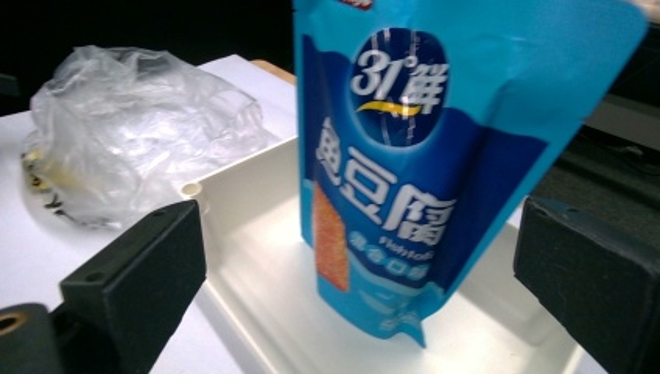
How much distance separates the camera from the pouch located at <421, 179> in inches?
7.1 inches
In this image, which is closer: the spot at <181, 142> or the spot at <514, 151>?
The spot at <514, 151>
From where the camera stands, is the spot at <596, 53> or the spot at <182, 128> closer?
The spot at <596, 53>
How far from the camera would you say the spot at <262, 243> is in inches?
13.9 inches
